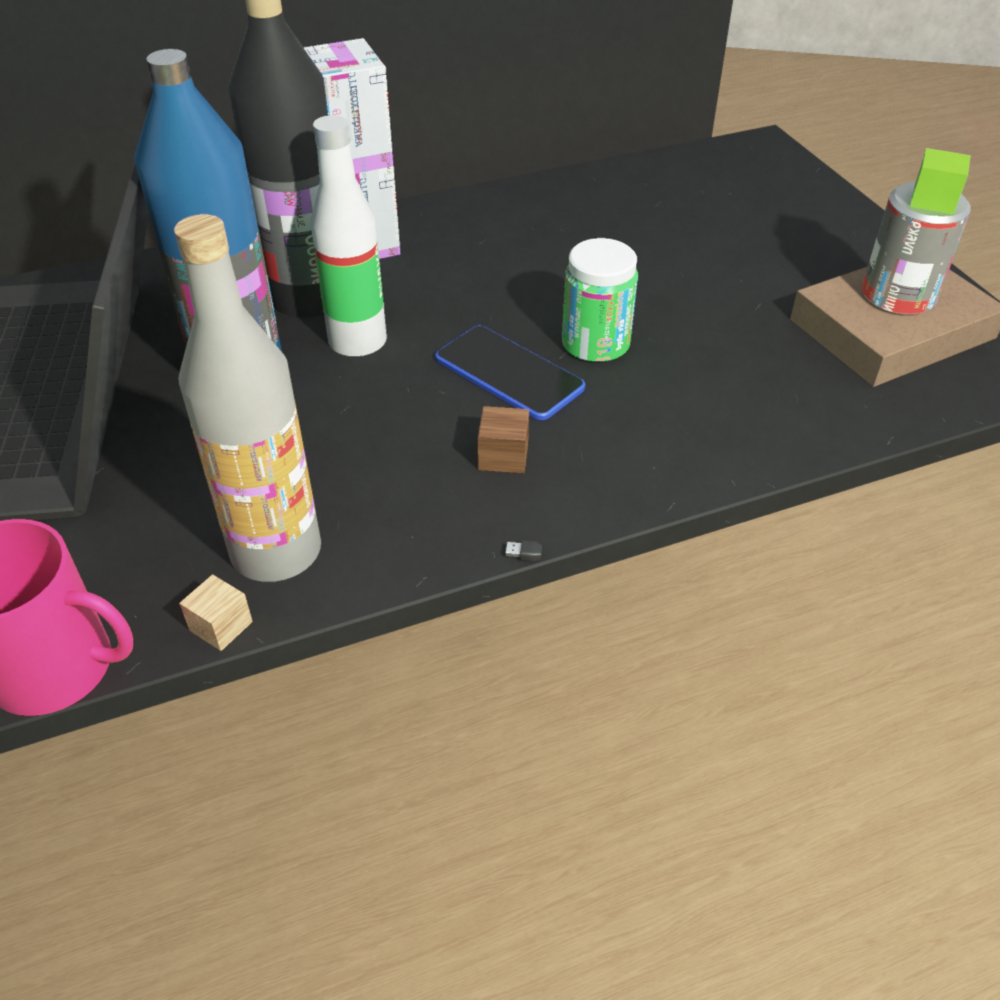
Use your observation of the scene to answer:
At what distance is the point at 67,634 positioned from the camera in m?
0.708

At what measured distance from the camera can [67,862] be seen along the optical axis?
154.7cm

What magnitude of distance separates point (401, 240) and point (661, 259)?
0.300 m

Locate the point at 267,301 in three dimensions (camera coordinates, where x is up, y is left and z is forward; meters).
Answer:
(0.184, 0.216, 0.944)

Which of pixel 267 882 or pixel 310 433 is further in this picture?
pixel 267 882

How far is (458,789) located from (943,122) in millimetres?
2761

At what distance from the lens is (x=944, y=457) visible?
963 millimetres

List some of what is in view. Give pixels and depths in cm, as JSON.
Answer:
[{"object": "jar", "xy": [599, 300], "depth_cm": 96.4}, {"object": "box", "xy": [891, 335], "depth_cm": 99.4}]

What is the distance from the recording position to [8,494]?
0.878 m

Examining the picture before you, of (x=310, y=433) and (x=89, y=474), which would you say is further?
(x=310, y=433)

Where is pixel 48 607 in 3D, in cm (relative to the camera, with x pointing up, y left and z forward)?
(-7.2, 30.3, 68.2)

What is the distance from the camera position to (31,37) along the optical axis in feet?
3.705

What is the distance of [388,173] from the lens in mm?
1087

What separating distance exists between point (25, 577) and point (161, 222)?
1.027ft

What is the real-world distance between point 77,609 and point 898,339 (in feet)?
2.537

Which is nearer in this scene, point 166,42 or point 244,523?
point 244,523

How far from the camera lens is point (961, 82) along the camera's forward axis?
3.459 m

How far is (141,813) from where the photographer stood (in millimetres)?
1602
